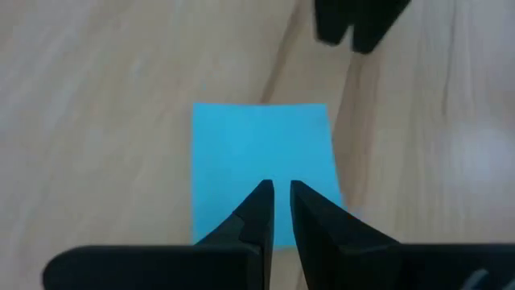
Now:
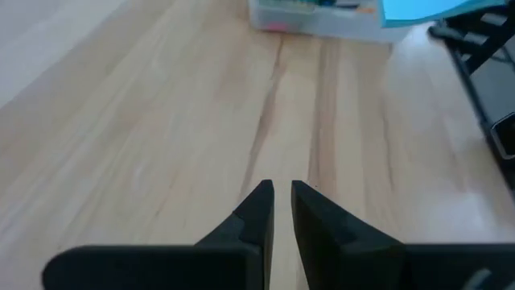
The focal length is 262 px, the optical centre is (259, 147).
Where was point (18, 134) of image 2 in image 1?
out of view
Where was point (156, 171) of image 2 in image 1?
[149, 66]
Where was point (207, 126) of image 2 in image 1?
[215, 14]
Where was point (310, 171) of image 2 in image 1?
[339, 84]
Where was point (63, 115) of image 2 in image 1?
out of view
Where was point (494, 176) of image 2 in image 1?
out of view
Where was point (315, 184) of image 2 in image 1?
[344, 100]
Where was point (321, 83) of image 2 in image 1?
out of view
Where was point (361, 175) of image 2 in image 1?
[401, 96]
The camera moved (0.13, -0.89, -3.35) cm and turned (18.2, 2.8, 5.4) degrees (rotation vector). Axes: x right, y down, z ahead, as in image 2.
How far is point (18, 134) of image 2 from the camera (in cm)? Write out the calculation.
In image 1: out of view, so can't triangulate
Estimated depth ≈ 18.0 cm
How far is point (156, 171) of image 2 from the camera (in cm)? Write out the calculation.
In image 1: (149, 66)
Lens distortion: small
With the camera's turn undone = (149, 66) rotated by (-18.2, -2.8, -5.4) degrees = (135, 162)
Shift in x = 135 - 156 = -21 px
Pixels from centre = 135 - 259 = -124 px
Depth = (focal length · move right - pixels from centre · move ahead) / shift = (262 · 0.13 - (-124) · (-3.35)) / (-21) = (34.06 - 415.4) / (-21) = -381.34 / (-21) = 18.2 cm
